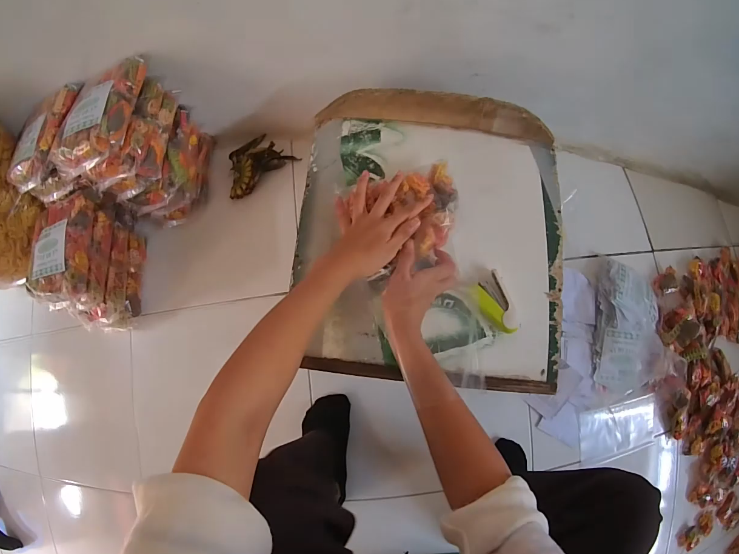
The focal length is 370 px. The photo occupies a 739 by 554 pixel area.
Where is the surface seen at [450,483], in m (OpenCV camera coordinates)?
(0.082, 0.192, 0.308)

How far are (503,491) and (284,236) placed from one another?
599 mm

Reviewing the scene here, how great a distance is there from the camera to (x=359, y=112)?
0.55m

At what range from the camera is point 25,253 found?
1.931ft

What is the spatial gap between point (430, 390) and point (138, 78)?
661 mm

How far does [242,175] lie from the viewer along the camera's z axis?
0.73 m

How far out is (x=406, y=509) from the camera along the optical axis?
1.825 feet

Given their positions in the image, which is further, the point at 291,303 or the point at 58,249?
the point at 58,249

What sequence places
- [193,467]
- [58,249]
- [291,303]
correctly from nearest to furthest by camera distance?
[193,467]
[291,303]
[58,249]

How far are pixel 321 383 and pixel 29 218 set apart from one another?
75.6 centimetres

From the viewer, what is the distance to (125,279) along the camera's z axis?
0.64m

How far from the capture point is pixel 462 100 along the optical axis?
1.652 ft

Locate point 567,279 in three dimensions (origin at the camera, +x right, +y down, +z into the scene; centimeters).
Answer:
(38.8, -0.4, 65.5)

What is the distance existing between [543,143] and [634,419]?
1.840 feet

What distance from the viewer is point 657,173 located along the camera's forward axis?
711 millimetres

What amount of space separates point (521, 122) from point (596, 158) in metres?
0.39

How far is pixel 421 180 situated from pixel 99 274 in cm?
59.1

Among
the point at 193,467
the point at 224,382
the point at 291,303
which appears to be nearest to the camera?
the point at 193,467

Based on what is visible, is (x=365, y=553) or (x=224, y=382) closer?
(x=224, y=382)

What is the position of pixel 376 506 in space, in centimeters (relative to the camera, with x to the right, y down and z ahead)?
(2.2, 40.0, 56.6)

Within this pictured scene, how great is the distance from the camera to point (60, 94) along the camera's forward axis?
47.1 centimetres

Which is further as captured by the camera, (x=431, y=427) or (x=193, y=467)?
(x=431, y=427)

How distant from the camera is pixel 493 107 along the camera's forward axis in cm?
50.1
